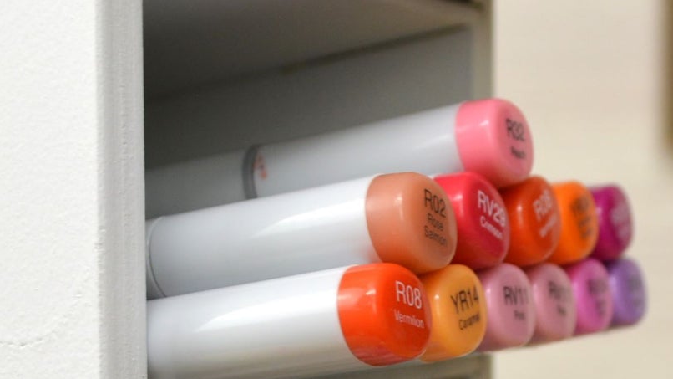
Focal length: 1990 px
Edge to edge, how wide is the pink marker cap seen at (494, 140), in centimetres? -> 1.6 cm
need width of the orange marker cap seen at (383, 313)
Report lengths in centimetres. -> 1.5 cm
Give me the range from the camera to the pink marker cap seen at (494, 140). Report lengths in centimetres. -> 32.7 cm
